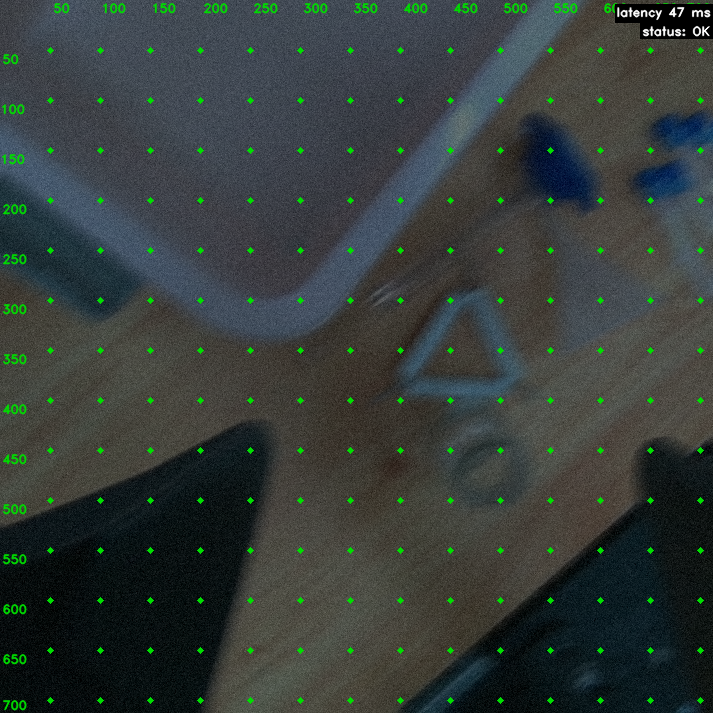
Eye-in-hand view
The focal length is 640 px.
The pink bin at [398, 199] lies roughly 0.086 m from the fingertips.
